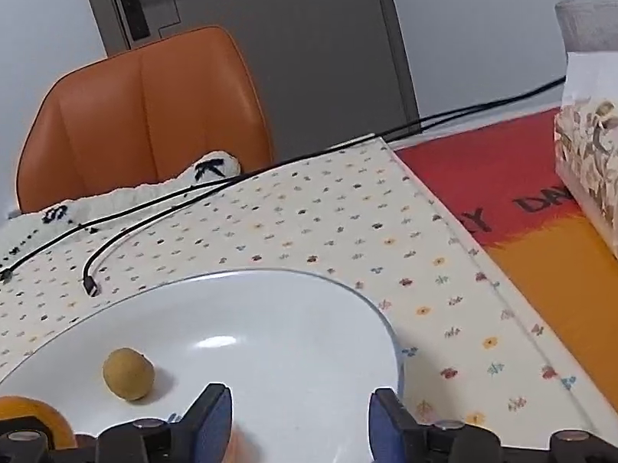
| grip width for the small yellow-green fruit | 2.7 cm. |
